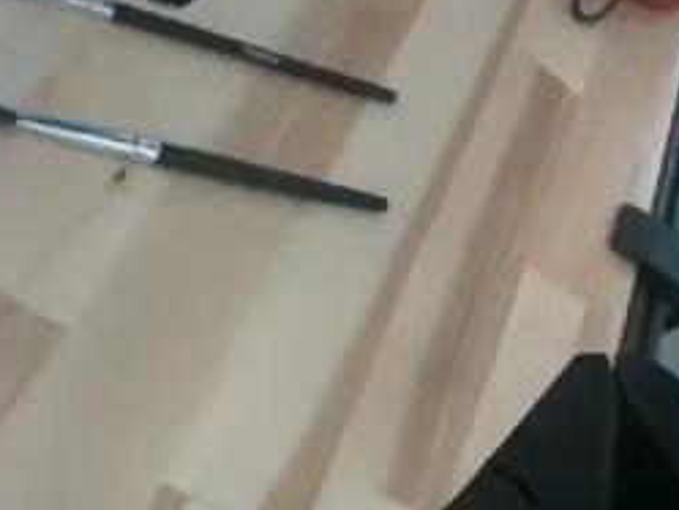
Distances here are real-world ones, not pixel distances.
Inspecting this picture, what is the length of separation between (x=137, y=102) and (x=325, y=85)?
0.229 feet

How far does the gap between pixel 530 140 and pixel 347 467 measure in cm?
16.8

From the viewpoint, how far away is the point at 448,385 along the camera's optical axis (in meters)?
0.317

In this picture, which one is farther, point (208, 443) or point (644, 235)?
point (644, 235)

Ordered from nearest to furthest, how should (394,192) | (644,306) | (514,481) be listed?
(514,481) < (394,192) < (644,306)

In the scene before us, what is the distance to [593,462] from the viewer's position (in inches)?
2.85

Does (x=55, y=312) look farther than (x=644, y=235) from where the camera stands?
No

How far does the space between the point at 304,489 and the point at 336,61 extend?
0.160 metres

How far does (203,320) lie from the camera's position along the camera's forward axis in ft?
0.946

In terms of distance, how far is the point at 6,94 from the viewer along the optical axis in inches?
11.36

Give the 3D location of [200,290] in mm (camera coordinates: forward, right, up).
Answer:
(292, -41, -11)

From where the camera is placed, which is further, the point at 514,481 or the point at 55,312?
the point at 55,312

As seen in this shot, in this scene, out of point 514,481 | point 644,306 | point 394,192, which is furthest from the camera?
point 644,306

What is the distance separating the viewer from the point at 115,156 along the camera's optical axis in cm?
29.6

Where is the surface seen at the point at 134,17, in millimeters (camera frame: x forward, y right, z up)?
(315, -66, 79)

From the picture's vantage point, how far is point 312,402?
294mm

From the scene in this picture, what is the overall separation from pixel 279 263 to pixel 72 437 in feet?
0.270

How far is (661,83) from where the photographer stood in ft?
1.438

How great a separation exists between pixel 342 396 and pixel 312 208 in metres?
0.067

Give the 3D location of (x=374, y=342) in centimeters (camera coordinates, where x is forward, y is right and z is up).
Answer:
(31.1, 1.3, -3.0)

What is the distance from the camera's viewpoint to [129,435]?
26.8 centimetres

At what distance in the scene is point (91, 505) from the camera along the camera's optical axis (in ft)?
0.844

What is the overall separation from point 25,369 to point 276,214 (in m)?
0.091
